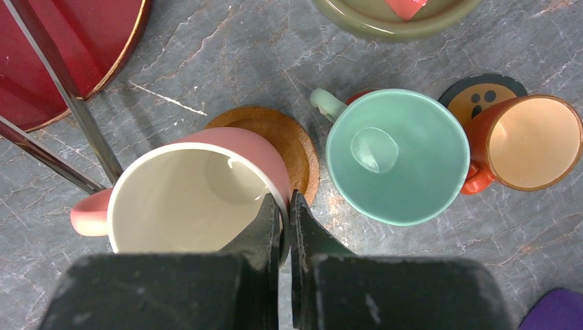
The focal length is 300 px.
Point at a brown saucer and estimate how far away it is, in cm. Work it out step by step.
Pixel: (260, 119)
Endpoints: (230, 110), (319, 174)
Apparent size = sqrt((319 - 230)^2 + (174 - 110)^2) = 110 px
Physical size: about 8.9 cm
Depth = focal length * physical size / apparent size = 300 * 8.9 / 110 = 24.3 cm
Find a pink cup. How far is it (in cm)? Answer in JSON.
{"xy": [181, 204], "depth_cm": 17.0}
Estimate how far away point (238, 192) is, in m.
0.20
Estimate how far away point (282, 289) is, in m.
0.10
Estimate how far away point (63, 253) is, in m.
0.27
